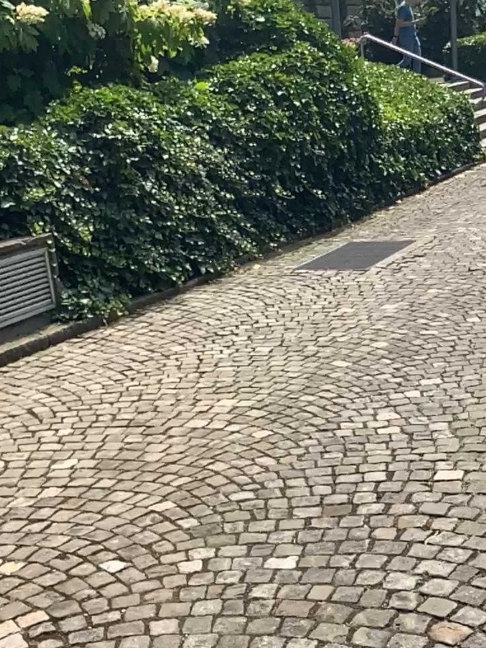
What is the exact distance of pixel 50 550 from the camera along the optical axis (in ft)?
11.7

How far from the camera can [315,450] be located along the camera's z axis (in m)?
4.25

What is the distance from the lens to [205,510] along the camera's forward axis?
3.76 meters

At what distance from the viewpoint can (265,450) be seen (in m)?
4.35

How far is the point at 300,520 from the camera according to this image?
11.7 feet

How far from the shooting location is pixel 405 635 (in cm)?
273

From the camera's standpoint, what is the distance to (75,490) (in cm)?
417
